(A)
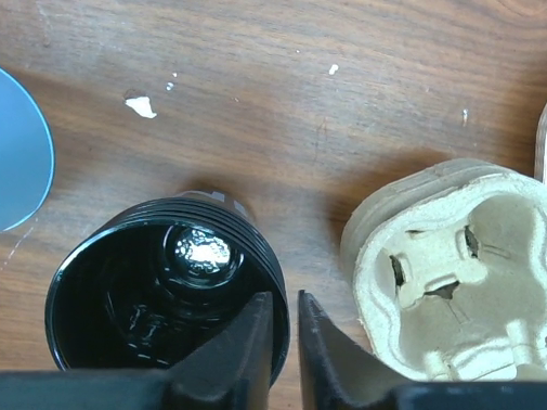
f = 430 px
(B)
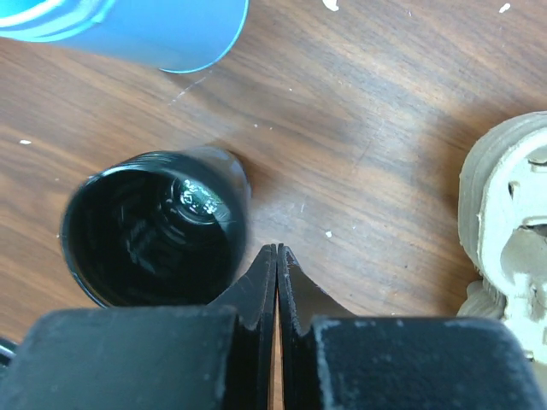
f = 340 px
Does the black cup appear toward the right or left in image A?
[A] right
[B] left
B
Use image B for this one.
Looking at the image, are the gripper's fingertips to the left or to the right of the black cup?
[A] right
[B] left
A
